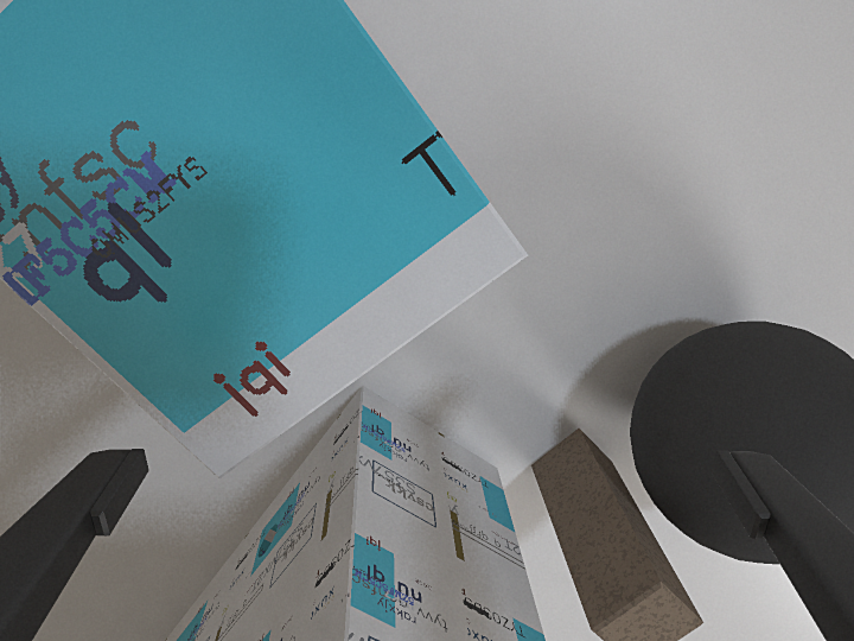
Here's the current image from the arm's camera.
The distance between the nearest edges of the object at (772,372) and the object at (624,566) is 0.5 cm.
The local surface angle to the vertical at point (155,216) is 90 degrees.
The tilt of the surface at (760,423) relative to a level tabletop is 50 degrees.
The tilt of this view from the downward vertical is 22 degrees.
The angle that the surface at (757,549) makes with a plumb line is 54 degrees.
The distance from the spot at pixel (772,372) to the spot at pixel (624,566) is 5.7 cm.
